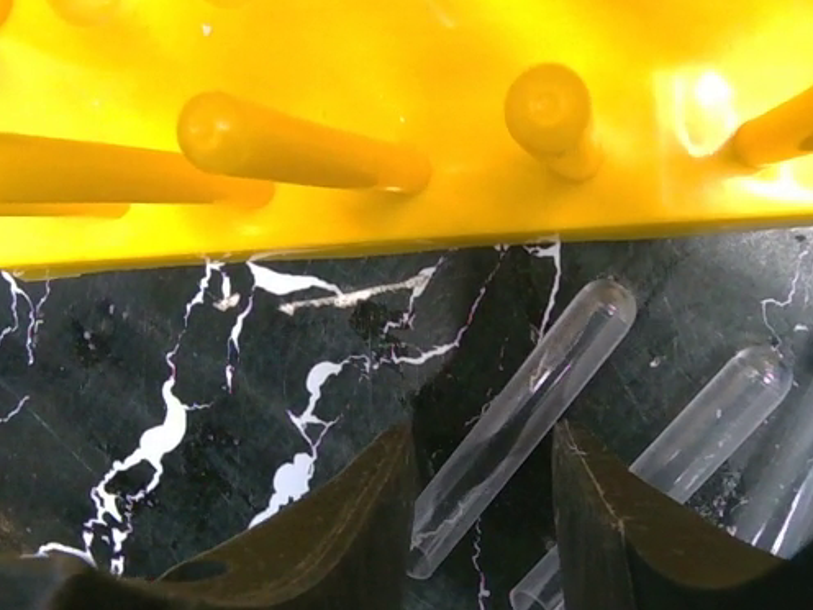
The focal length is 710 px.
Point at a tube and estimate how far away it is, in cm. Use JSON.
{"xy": [590, 328], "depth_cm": 14.8}
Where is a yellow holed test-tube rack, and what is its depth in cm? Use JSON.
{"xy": [122, 87], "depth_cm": 14.1}
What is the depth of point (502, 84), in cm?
13.0
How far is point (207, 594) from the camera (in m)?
0.064
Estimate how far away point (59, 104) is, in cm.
14.4
